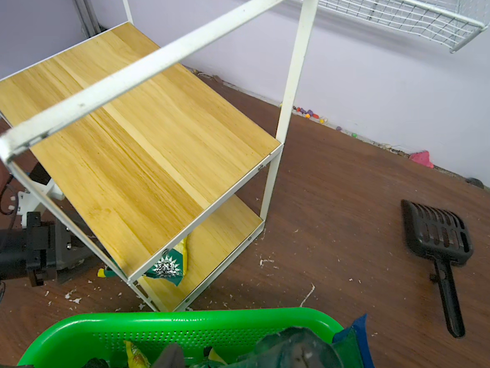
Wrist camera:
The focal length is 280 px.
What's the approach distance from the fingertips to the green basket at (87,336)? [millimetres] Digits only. 166
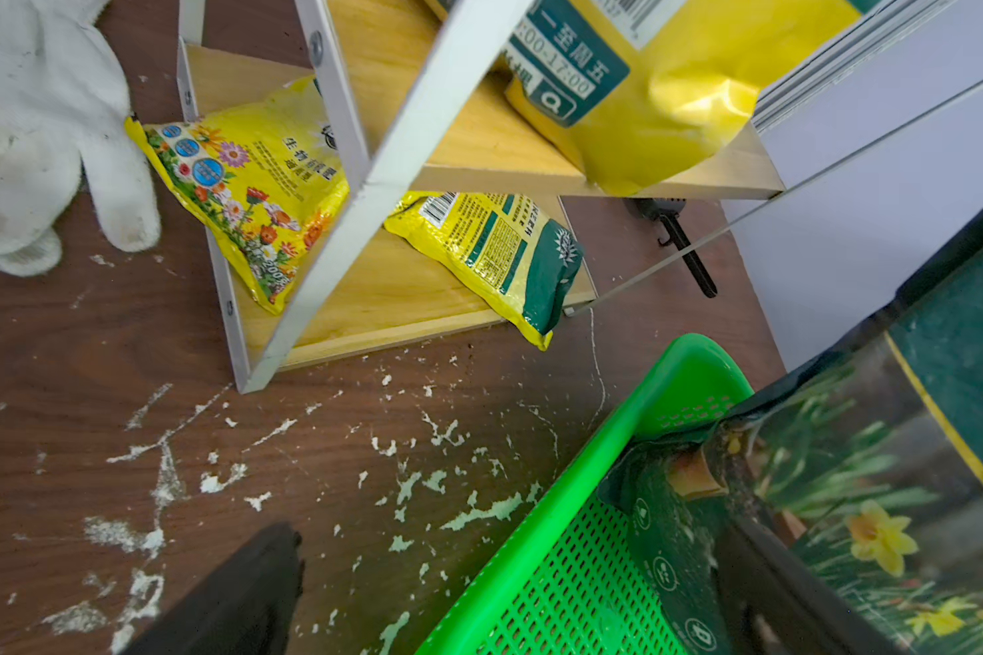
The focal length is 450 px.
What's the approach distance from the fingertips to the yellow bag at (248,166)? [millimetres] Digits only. 178
